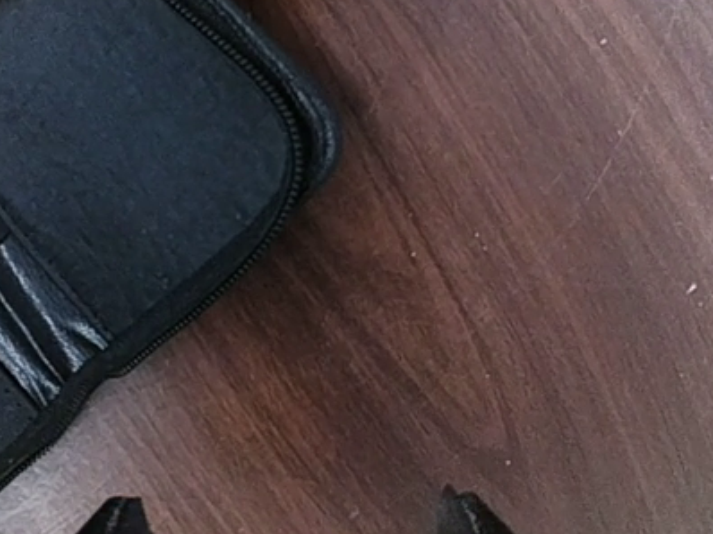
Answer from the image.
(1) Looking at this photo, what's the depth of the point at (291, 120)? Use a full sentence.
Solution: The distance from the camera to the point at (291, 120) is 5.1 inches.
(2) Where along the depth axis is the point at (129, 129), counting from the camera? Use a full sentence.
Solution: The image puts the point at (129, 129) at a depth of 5.5 inches.
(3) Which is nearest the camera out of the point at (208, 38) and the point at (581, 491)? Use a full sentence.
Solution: In this photo, of the point at (208, 38) and the point at (581, 491), the one closer to the camera is the point at (208, 38).
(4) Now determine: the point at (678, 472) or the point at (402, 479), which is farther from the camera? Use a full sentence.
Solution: Between the point at (678, 472) and the point at (402, 479), the greater distance from the camera belongs to the point at (678, 472).
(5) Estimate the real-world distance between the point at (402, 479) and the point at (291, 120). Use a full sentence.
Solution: distance from the point at (402, 479) to the point at (291, 120) is roughly 4.8 inches
